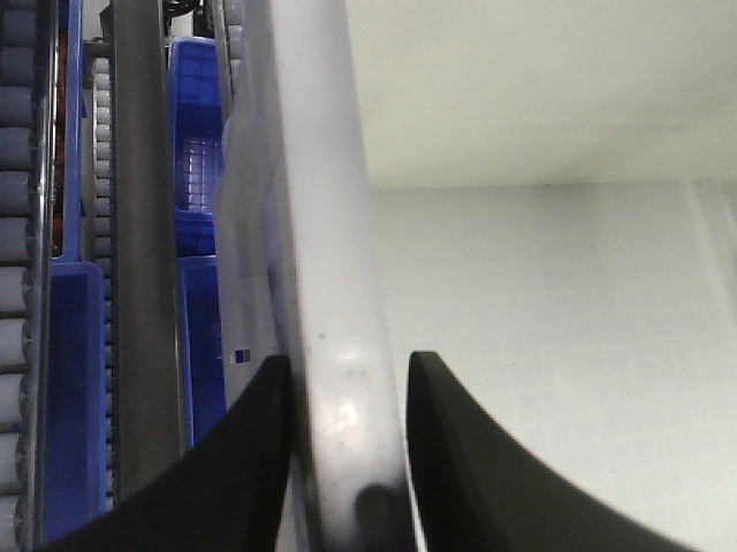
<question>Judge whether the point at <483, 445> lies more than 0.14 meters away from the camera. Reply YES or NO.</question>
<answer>NO</answer>
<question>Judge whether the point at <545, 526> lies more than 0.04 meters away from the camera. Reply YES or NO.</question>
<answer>YES</answer>
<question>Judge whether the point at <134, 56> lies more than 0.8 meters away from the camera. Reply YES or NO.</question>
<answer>NO</answer>
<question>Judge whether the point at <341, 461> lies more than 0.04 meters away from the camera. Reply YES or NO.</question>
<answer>YES</answer>
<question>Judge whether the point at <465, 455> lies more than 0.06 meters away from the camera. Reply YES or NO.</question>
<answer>YES</answer>
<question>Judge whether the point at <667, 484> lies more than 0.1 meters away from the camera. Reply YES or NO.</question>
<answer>YES</answer>
